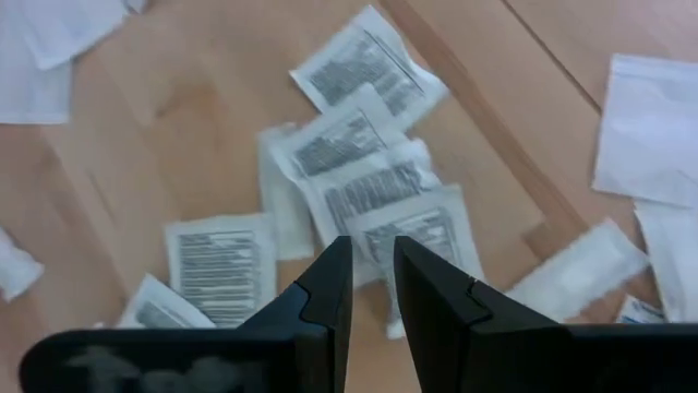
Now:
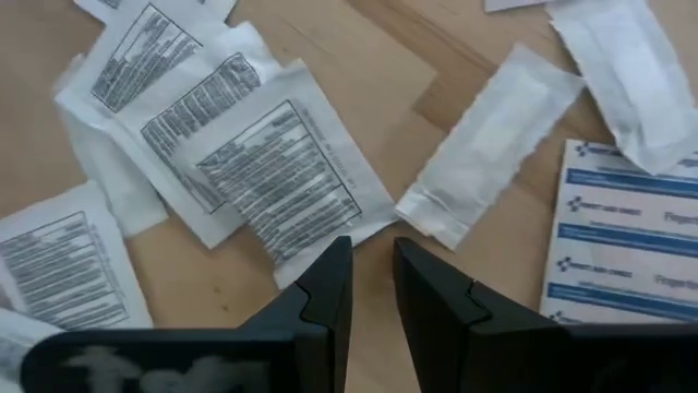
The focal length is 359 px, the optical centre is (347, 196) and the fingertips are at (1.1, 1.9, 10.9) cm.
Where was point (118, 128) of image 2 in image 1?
[309, 187]
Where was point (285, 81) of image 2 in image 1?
[442, 194]
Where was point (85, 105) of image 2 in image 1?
[288, 161]
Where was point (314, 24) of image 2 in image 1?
[468, 157]
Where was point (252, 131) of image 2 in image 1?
[409, 221]
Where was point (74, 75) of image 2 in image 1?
[286, 138]
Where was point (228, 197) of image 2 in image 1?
[380, 262]
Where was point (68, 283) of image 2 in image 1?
[222, 281]
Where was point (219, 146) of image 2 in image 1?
[383, 224]
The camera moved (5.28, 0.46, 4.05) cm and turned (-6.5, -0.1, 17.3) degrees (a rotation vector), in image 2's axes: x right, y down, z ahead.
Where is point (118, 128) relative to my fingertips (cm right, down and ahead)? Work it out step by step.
Same point in image 1: (309, 187)
Lens distortion: small
With the camera's turn undone = (309, 187) rotated by (6.5, 0.1, -17.3) degrees = (302, 158)
Shift in x = 302 - 118 = 184 px
Pixels from centre = 302 - 347 = -45 px
Depth = (focal length * move right - pixels from centre * move ahead) / shift = (359 * 5.28 - (-45) * 4.05) / 184 = (1895.52 - (-182.25)) / 184 = 2077.77 / 184 = 11.3 cm
Right of the camera = (x - centre x) * depth / focal length = (118 - 347) * 11.3 / 359 = -7.2 cm
Down from the camera = (y - centre y) * depth / focal length = (128 - 196) * 11.3 / 359 = -2.1 cm
From the fingertips = (right, down, depth) - fingertips = (-7.2, -2.1, 11.3) - (1.1, 1.9, 10.9) = (-8.3, -4.0, 0.4) cm
Between the fingers? no
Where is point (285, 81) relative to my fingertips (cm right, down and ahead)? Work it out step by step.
Same point in image 1: (442, 194)
Lens distortion: small
With the camera's turn undone = (442, 194) rotated by (6.5, 0.1, -17.3) degrees = (433, 125)
Shift in x = 433 - 285 = 148 px
Pixels from centre = 433 - 347 = 86 px
Depth = (focal length * move right - pixels from centre * move ahead) / shift = (359 * 5.28 - 86 * 4.05) / 148 = (1895.52 - 348.3) / 148 = 1547.22 / 148 = 10.5 cm
Right of the camera = (x - centre x) * depth / focal length = (285 - 347) * 10.5 / 359 = -1.8 cm
Down from the camera = (y - centre y) * depth / focal length = (81 - 196) * 10.5 / 359 = -3.4 cm
From the fingertips = (right, down, depth) - fingertips = (-1.8, -3.4, 10.5) - (1.1, 1.9, 10.9) = (-2.9, -5.3, -0.4) cm
Between the fingers? no
